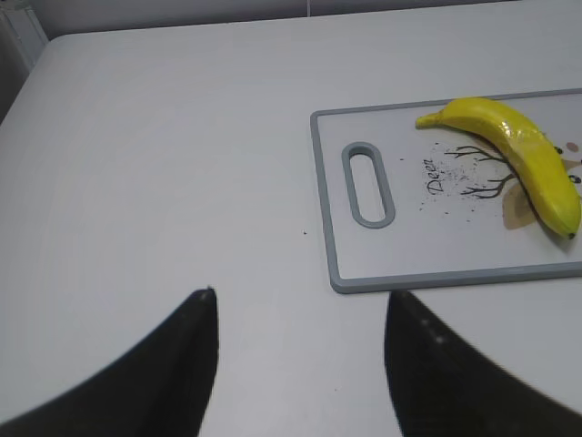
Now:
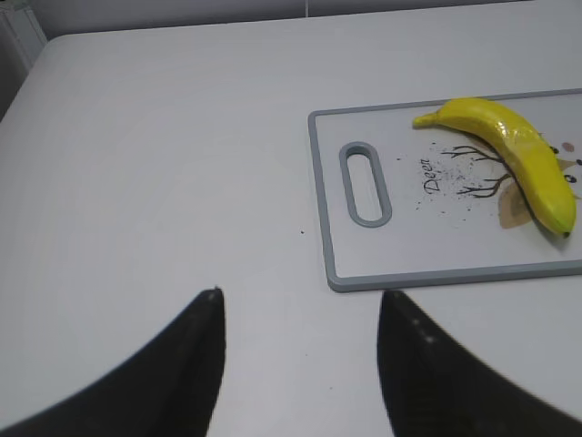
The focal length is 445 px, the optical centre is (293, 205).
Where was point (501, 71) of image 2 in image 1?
[504, 71]
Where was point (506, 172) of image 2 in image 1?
[510, 172]
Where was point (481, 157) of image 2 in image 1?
[485, 157]
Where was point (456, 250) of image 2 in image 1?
[460, 252]
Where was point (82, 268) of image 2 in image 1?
[83, 269]
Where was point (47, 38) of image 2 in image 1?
[48, 38]
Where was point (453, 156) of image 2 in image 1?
[456, 156]
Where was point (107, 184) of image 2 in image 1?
[109, 185]
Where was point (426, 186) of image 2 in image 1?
[430, 186]
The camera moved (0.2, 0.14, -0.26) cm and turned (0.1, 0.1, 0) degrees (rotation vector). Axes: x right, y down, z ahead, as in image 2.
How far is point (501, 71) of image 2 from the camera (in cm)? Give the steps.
In image 1: (504, 71)
Lens distortion: small
Without the rotation = (504, 71) rotated by (-0.1, -0.1, 0) degrees = (503, 72)
Parallax in x = 503 - 501 = 2 px, too small to triangulate
Depth ≈ 54.9 cm
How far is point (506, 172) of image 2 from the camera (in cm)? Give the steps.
In image 1: (510, 172)
Lens distortion: small
Without the rotation = (510, 172) rotated by (-0.1, -0.1, 0) degrees = (509, 173)
Parallax in x = 509 - 506 = 3 px, too small to triangulate
Depth ≈ 43.8 cm
